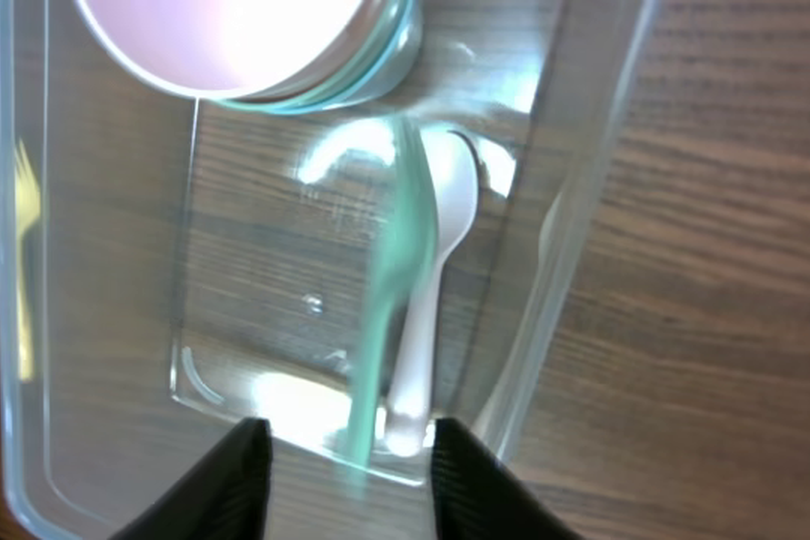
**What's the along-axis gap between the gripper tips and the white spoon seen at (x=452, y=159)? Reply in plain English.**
Close to 15 cm.

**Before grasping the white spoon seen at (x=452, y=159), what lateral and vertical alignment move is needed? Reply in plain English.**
Just 5 cm right and 3 cm up.

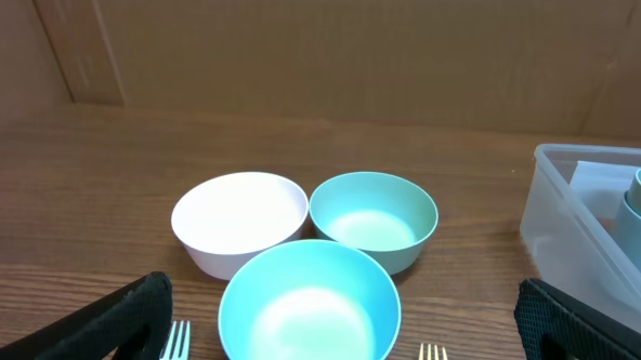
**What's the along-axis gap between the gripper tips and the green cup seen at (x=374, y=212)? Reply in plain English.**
Close to 25 cm.

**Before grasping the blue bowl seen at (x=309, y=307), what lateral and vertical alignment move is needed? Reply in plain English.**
Just 3 cm left and 15 cm down.

